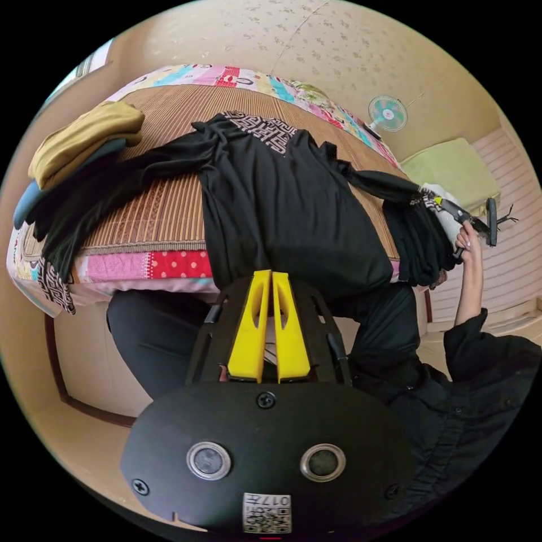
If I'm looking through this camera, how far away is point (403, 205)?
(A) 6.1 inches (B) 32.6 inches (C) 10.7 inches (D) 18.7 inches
D
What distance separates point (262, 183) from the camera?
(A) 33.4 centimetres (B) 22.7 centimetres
A
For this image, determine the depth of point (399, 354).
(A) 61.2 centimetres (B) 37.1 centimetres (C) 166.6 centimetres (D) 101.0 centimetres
B
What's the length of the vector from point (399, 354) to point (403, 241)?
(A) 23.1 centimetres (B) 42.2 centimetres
B
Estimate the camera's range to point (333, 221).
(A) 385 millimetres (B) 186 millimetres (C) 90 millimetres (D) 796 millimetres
A
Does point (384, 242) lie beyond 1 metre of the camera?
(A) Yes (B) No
B
